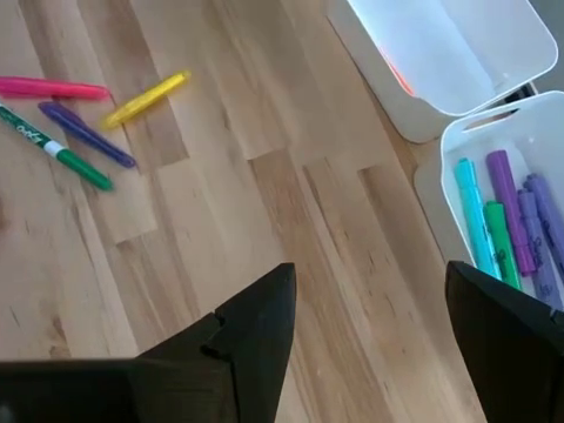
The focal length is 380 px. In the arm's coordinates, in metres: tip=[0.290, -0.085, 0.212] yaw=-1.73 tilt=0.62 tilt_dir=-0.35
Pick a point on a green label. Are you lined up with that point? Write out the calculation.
Green label: at (7, 116)
Where the gripper would land if lowered straight down: (315, 297)
Error right in the picture: about -0.252 m
Error up in the picture: about 0.140 m
Picture right, in the arm's axes = (cos(yaw), sin(yaw)) = (cos(-1.73), sin(-1.73)) = (-0.159, -0.987)
Picture up, in the arm's axes = (-sin(yaw), cos(yaw)) = (0.987, -0.159)
Move = error right * picture right + error up * picture up = -0.252 * (-0.159, -0.987) + 0.140 * (0.987, -0.159) = (0.178, 0.226) m
New position = tip + move = (0.290, -0.085) + (0.178, 0.226) = (0.468, 0.141) m
Distance to move = sqrt(0.178^2 + 0.226^2) = 0.288 m
Lined up (within 0.02 m)? 0.288 >= 0.02, so no
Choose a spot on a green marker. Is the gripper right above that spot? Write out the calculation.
Green marker: at (41, 140)
Where the gripper would land if lowered straight down: (315, 297)
Error right in the picture: about -0.224 m
Error up in the picture: about 0.121 m
Picture right, in the arm's axes = (cos(yaw), sin(yaw)) = (cos(-1.73), sin(-1.73)) = (-0.159, -0.987)
Picture up, in the arm's axes = (-sin(yaw), cos(yaw)) = (0.987, -0.159)
Move = error right * picture right + error up * picture up = -0.224 * (-0.159, -0.987) + 0.121 * (0.987, -0.159) = (0.155, 0.202) m
New position = tip + move = (0.290, -0.085) + (0.155, 0.202) = (0.445, 0.117) m
Distance to move = sqrt(0.155^2 + 0.202^2) = 0.255 m
Lined up (within 0.02 m)? 0.255 >= 0.02, so no
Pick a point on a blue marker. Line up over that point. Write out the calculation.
Blue marker: at (482, 248)
Where the gripper would land if lowered straight down: (315, 297)
Error right in the picture: about 0.147 m
Error up in the picture: about 0.043 m
Picture right, in the arm's axes = (cos(yaw), sin(yaw)) = (cos(-1.73), sin(-1.73)) = (-0.159, -0.987)
Picture up, in the arm's axes = (-sin(yaw), cos(yaw)) = (0.987, -0.159)
Move = error right * picture right + error up * picture up = 0.147 * (-0.159, -0.987) + 0.043 * (0.987, -0.159) = (0.019, -0.152) m
New position = tip + move = (0.290, -0.085) + (0.019, -0.152) = (0.309, -0.237) m
Distance to move = sqrt(0.019^2 + (-0.152)^2) = 0.153 m
Lined up before moving (within 0.02 m)? 0.153 >= 0.02, so no
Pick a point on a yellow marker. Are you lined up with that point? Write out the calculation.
Yellow marker: at (159, 92)
Where the gripper would land if lowered straight down: (315, 297)
Error right in the picture: about -0.140 m
Error up in the picture: about 0.173 m
Picture right, in the arm's axes = (cos(yaw), sin(yaw)) = (cos(-1.73), sin(-1.73)) = (-0.159, -0.987)
Picture up, in the arm's axes = (-sin(yaw), cos(yaw)) = (0.987, -0.159)
Move = error right * picture right + error up * picture up = -0.140 * (-0.159, -0.987) + 0.173 * (0.987, -0.159) = (0.193, 0.111) m
New position = tip + move = (0.290, -0.085) + (0.193, 0.111) = (0.483, 0.026) m
Distance to move = sqrt(0.193^2 + 0.111^2) = 0.223 m
Lined up (within 0.02 m)? 0.223 >= 0.02, so no
